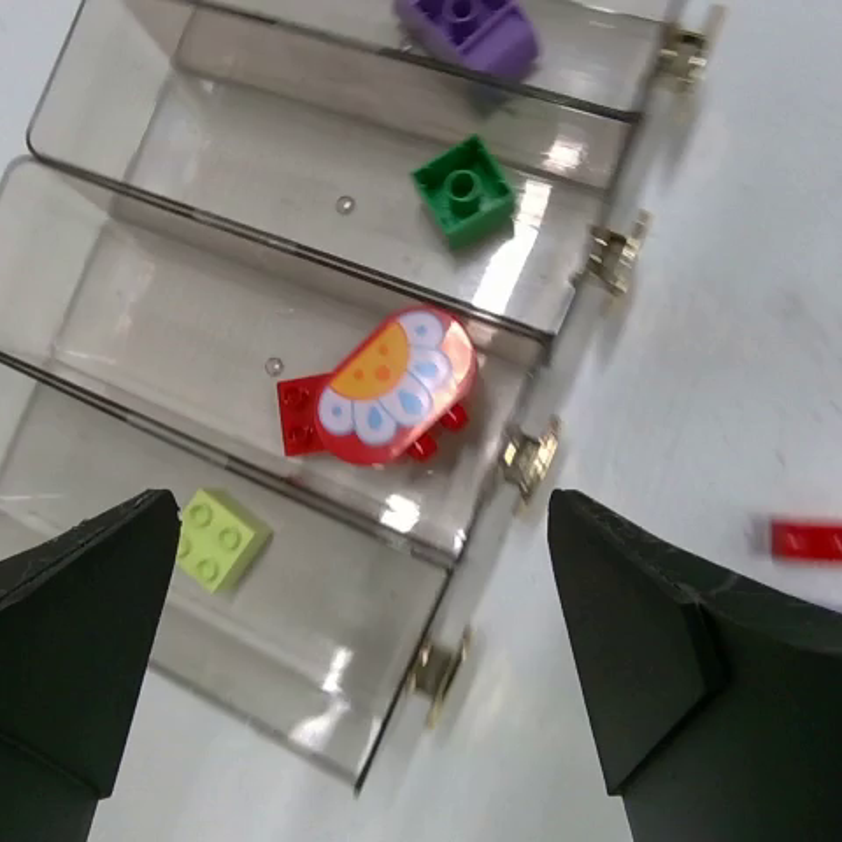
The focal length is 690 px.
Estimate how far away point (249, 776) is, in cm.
29.3
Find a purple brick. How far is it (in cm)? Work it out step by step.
Pixel: (486, 35)
Edge pixels: (418, 39), (535, 39)
Size in pixels = 535 - 418 = 117 px
Actual size ≈ 5.1 cm
Depth = focal length · actual size / size in pixels = 690 · 5.1 / 117 = 30.1 cm
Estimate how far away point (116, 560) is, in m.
0.120
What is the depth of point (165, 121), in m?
0.330
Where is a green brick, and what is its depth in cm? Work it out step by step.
Pixel: (225, 535)
Edge pixels: (187, 574), (241, 505)
Size in pixels = √((241 - 187)² + (574 - 505)²) = 88 px
Actual size ≈ 3.6 cm
Depth = focal length · actual size / size in pixels = 690 · 3.6 / 88 = 28.2 cm
